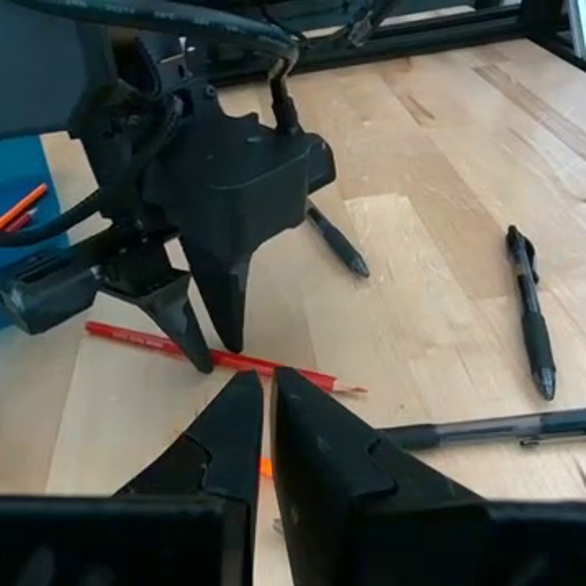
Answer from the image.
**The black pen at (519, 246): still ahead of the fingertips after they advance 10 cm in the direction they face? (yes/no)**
yes

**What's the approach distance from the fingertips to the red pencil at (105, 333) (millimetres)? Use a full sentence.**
The forward offset of the red pencil at (105, 333) from the gripper's fingertips along the gripper's axis is 208 mm.

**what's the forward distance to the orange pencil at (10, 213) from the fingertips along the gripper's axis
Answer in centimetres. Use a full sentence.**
To be level with the orange pencil at (10, 213), the gripper must still advance 35.7 cm.

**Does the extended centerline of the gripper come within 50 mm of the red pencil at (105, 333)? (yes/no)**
no

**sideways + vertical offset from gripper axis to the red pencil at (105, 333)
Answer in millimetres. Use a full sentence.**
The sideways and vertical offset from the gripper's axis to the red pencil at (105, 333) is 81 mm to the left and 77 mm down.

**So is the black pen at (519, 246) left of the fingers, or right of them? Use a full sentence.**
Relative to the end effector, the black pen at (519, 246) falls on the right.

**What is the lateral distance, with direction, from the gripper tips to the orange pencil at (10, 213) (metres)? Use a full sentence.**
Laterally, the orange pencil at (10, 213) lies away from the gripper tips by 0.190 m to the left.

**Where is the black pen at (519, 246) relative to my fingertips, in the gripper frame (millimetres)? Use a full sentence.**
Using the gripper's own axes, the move from the fingertips to the black pen at (519, 246) is 176 mm to the right, 25 mm down and 222 mm forward.

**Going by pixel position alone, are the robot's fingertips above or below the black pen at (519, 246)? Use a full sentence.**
In the photo, the robot's fingertips are below the black pen at (519, 246).

